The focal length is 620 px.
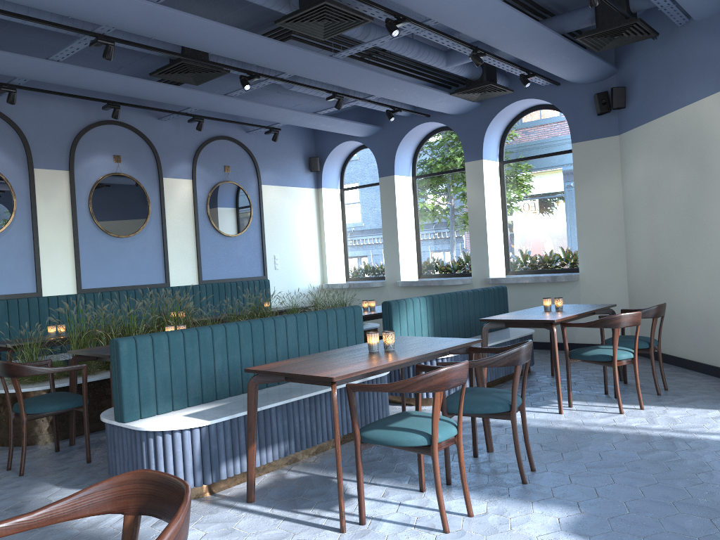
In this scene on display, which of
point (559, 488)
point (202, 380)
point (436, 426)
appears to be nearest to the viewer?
point (436, 426)

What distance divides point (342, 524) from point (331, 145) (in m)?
8.46

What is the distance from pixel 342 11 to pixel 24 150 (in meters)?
4.43

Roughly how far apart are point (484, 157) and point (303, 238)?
3.47 meters

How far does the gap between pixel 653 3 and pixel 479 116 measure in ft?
11.1

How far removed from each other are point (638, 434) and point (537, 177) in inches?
204

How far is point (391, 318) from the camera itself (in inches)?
222

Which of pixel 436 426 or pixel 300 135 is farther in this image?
pixel 300 135

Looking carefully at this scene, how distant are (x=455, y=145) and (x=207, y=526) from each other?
301 inches

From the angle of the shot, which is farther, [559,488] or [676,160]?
[676,160]

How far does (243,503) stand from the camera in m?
3.51

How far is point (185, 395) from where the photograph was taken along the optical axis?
3977mm

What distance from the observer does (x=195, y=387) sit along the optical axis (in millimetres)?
4040

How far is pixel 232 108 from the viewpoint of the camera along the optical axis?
7.98 m

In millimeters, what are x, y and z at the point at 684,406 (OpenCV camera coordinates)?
(2598, 1095, 4993)

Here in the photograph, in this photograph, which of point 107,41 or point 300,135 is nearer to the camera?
point 107,41

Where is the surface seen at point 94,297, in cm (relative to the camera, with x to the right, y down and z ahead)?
(-334, 34, 784)

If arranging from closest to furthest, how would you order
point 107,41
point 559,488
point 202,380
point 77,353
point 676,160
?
1. point 559,488
2. point 202,380
3. point 77,353
4. point 107,41
5. point 676,160

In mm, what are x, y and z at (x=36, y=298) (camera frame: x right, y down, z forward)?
(-3799, 334, 7316)

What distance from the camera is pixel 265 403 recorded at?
3.97m

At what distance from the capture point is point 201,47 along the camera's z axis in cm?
575

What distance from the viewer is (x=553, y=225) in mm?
8754

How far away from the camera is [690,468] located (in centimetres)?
361
